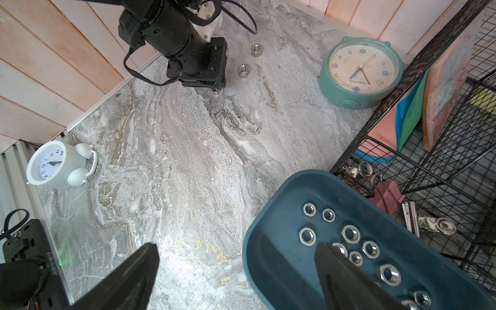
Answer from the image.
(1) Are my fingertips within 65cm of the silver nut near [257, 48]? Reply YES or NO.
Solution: YES
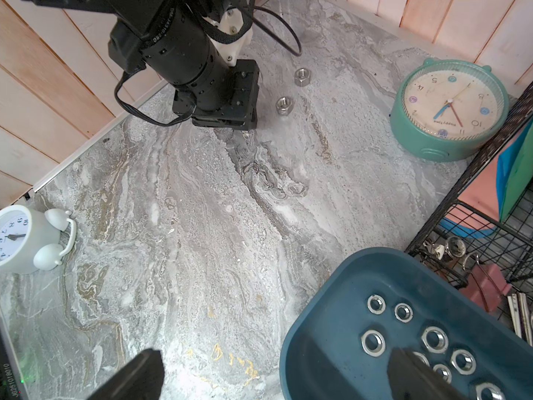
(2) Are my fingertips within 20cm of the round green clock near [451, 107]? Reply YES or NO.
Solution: NO
